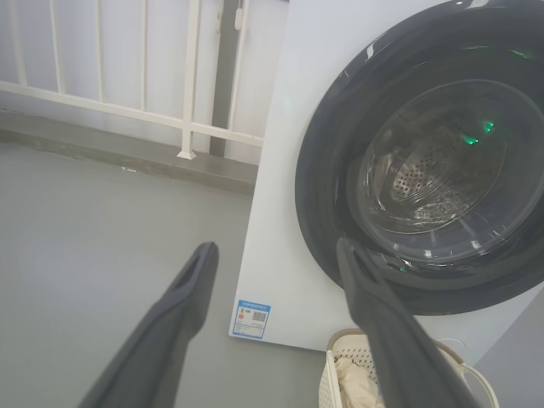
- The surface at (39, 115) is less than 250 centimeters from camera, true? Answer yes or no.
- yes
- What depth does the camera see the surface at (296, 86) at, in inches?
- 15.1 inches
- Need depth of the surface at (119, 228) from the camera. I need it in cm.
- 91.4 centimeters
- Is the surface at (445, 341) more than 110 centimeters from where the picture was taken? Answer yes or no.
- no
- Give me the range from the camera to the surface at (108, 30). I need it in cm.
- 115.8 centimeters
